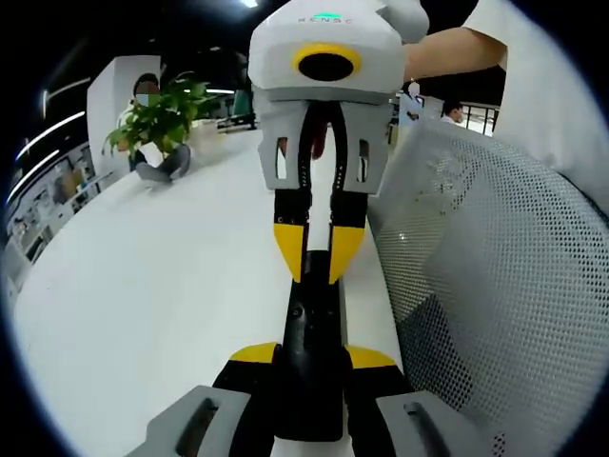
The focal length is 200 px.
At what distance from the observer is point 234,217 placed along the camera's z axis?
0.256 m

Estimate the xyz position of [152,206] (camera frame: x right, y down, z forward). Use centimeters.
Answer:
(-33.2, -7.8, 30.4)

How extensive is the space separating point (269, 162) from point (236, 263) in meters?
0.113

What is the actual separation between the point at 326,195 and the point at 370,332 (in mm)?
228

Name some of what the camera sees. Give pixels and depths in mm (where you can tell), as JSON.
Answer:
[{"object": "potted plant", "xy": [162, 119]}, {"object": "white table", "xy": [162, 286], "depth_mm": 158}, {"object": "black remote control", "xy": [310, 352], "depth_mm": 99}]

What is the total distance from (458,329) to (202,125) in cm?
65.6

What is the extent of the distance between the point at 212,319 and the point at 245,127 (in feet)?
5.873

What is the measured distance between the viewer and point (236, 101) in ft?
3.979

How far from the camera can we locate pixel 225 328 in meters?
0.132

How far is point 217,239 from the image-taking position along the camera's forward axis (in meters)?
0.218

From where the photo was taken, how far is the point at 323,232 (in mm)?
230

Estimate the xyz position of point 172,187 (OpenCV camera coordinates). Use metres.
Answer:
(-0.342, -0.138, 0.378)

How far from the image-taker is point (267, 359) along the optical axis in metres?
0.084

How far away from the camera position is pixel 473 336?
112mm

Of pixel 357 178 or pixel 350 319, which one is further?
pixel 350 319

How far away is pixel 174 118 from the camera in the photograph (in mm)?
359

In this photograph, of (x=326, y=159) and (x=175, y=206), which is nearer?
(x=175, y=206)

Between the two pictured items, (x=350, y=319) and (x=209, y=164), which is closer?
(x=350, y=319)
